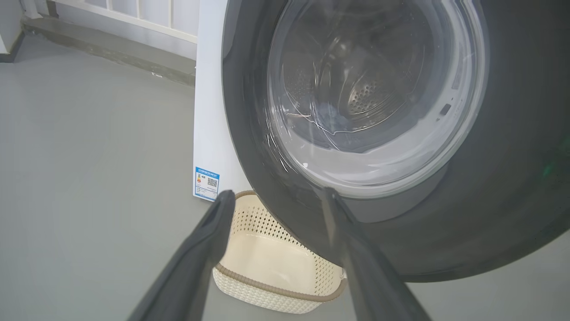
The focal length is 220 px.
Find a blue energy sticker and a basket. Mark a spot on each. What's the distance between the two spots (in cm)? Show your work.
Blue energy sticker: pixel (206, 177), depth: about 57.1 cm
Basket: pixel (270, 272), depth: about 53.5 cm
Offset in the image plane: about 28.6 cm
Depth offset = 57.1 - 53.5 = 3.6 cm
Straight-line distance = sqrt(offset in the image plane^2 + depth offset^2) = sqrt(28.6^2 + 3.6^2) = 28.8 cm
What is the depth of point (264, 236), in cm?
59.9
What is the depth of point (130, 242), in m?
0.490
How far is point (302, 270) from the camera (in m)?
0.562
